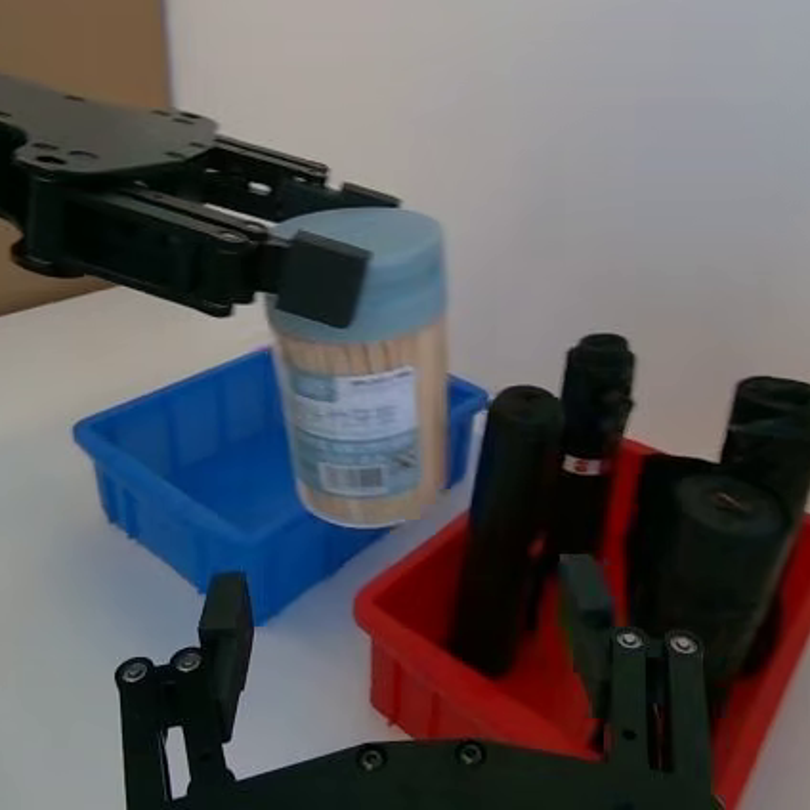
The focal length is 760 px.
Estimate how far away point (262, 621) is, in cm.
43.4
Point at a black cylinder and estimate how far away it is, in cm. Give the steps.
Pixel: (518, 457)
Edge pixels: (468, 522), (535, 536)
Apparent span = √((535 - 468)² + (536 - 522)²) = 68 px
True span ≈ 3.3 cm
Distance from the camera = focal length · true span / apparent span = 760 · 3.3 / 68 = 36.9 cm
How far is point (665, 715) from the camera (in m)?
0.132
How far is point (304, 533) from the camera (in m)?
0.434
